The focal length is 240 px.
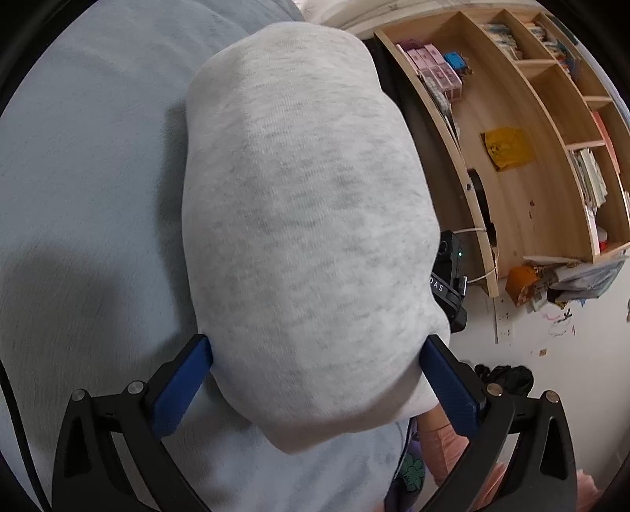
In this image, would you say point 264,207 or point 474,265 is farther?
point 474,265

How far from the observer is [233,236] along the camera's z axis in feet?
0.30

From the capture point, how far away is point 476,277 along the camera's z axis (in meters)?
0.73

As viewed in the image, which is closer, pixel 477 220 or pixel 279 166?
pixel 279 166

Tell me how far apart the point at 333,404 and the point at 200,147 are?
13.6 cm

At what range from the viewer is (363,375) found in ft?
0.30

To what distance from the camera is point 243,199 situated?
0.09 m

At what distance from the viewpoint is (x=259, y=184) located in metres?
0.09

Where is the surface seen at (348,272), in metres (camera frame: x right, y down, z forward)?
(0.013, 0.002, 0.088)

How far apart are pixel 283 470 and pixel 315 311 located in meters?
0.15

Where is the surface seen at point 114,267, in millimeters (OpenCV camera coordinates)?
(-105, 0, 97)

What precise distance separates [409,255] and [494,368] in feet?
3.89

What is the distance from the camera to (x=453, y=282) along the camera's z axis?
0.853 ft

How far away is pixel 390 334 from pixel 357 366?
0.02 meters

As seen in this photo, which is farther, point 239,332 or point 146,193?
point 146,193

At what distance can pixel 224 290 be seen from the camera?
0.313 ft

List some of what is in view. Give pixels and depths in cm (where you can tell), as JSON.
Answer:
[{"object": "folded grey garment", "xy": [299, 205], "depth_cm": 8.6}, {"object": "blue bed", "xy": [86, 166]}]

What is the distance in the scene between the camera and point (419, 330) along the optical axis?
99 mm
